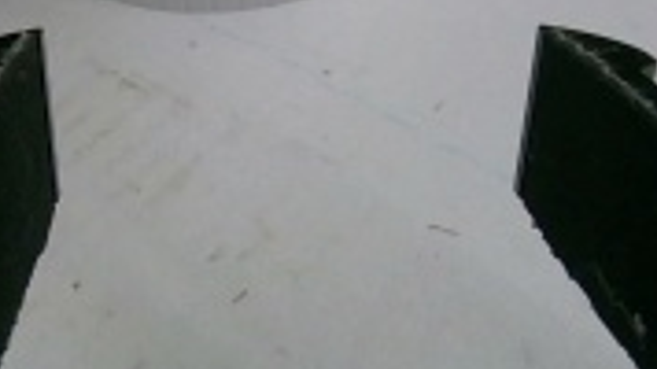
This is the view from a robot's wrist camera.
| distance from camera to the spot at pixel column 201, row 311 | 20.5 cm |
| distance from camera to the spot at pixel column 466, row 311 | 20.4 cm |
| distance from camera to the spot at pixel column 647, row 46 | 26.6 cm |
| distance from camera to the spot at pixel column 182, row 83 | 26.2 cm |
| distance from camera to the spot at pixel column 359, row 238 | 21.9 cm |
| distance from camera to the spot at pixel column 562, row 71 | 10.4 cm |
